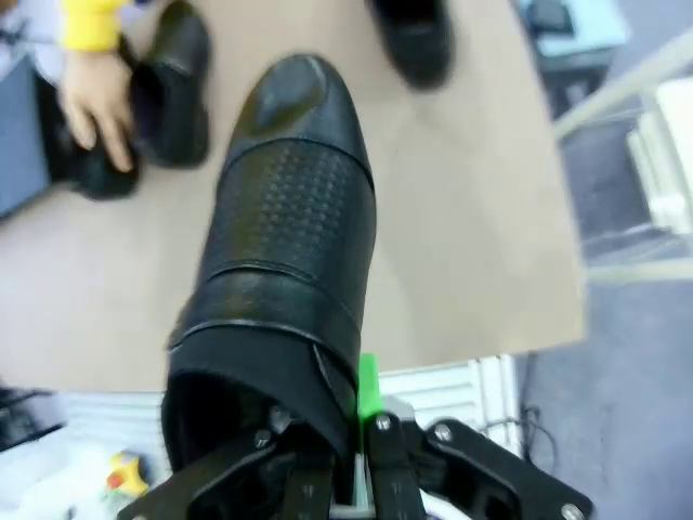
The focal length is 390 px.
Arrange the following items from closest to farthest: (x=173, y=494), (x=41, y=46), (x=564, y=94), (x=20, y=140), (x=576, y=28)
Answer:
1. (x=173, y=494)
2. (x=20, y=140)
3. (x=41, y=46)
4. (x=576, y=28)
5. (x=564, y=94)

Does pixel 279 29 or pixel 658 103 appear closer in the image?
pixel 279 29

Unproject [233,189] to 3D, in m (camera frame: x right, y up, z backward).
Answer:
(-0.043, 0.029, -0.142)

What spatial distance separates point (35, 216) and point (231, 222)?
2.333 feet

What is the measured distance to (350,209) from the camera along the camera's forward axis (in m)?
0.146

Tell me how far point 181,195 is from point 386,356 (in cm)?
32.5

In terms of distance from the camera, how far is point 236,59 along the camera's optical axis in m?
0.442

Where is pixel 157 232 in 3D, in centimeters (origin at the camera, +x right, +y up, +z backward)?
(-25.5, 4.7, -48.8)

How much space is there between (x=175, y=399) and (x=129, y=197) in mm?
488

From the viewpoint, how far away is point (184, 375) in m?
0.104

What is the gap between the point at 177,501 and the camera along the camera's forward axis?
7.3 centimetres

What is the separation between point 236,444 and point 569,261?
1.229 ft

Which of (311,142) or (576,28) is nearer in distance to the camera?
(311,142)

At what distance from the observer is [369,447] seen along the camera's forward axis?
0.093 m

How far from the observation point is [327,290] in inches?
4.81

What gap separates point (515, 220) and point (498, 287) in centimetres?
7.1

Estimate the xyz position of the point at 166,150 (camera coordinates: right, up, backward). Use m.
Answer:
(-0.198, 0.128, -0.388)

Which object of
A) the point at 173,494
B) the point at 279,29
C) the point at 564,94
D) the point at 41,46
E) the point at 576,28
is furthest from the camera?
the point at 564,94

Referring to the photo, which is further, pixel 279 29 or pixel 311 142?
pixel 279 29

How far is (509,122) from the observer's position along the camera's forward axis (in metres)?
0.367

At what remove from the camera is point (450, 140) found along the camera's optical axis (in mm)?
384

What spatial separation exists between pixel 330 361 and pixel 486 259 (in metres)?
0.312

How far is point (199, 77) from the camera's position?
0.425 meters
